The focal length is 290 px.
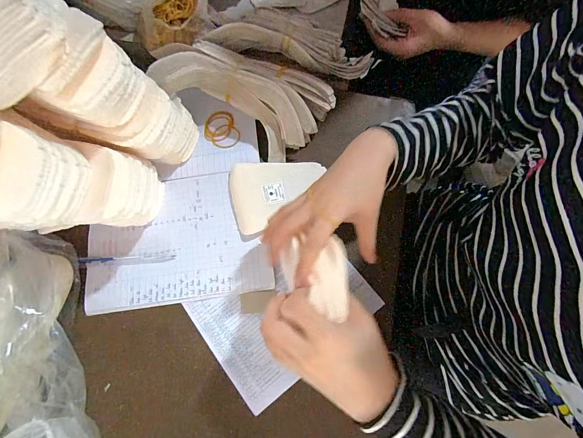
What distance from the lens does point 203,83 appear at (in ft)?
1.302

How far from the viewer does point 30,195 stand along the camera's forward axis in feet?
0.782

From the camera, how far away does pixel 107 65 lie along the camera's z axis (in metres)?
0.252

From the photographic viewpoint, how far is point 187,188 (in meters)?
0.420

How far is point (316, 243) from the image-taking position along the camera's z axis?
11.66 inches

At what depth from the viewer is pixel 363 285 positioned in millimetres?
385

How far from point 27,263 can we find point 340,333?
35.5 centimetres

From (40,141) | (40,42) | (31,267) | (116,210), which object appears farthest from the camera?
(31,267)

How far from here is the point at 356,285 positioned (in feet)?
1.259

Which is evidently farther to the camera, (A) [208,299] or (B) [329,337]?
(A) [208,299]

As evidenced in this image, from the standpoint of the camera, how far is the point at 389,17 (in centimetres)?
49.1

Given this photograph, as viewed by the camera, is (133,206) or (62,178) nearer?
(62,178)

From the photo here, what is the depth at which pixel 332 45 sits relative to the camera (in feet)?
1.408

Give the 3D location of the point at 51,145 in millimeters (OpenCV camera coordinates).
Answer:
(-211, -65, 255)

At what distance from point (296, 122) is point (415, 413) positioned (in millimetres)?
352

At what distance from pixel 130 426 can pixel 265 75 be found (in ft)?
1.526

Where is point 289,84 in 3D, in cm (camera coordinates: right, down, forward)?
(-0.3, -18.4, 40.2)

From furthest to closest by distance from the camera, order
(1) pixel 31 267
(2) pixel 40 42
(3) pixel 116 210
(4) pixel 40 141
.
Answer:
(1) pixel 31 267 > (3) pixel 116 210 > (4) pixel 40 141 > (2) pixel 40 42

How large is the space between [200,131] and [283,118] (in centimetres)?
13.3

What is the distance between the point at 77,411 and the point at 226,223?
0.259 metres

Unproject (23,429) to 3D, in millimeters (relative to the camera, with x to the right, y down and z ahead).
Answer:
(-239, 187, 258)

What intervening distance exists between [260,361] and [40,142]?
1.046 feet
